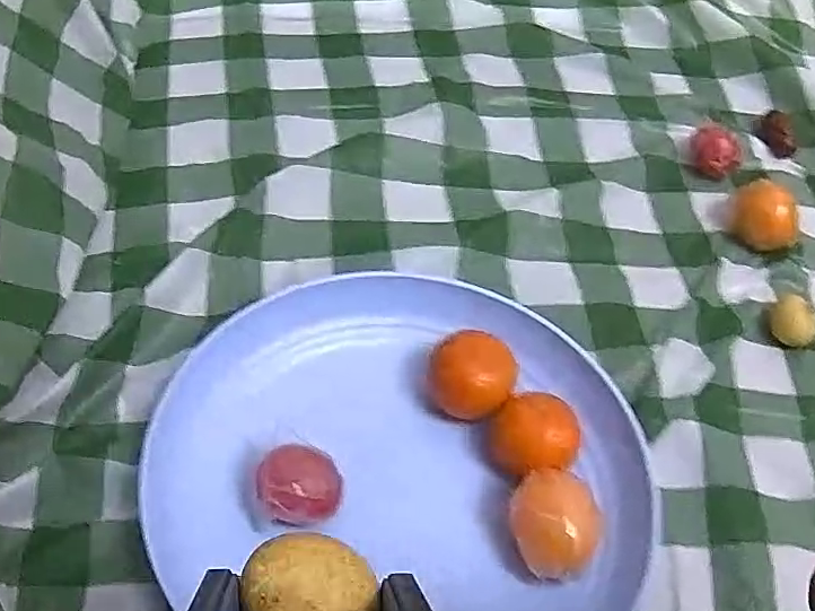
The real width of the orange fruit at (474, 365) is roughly 3.6 cm.
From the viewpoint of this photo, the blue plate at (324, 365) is 35.7 cm away.
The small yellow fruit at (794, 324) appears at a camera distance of 37.2 cm.
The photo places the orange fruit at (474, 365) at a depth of 33.6 cm.
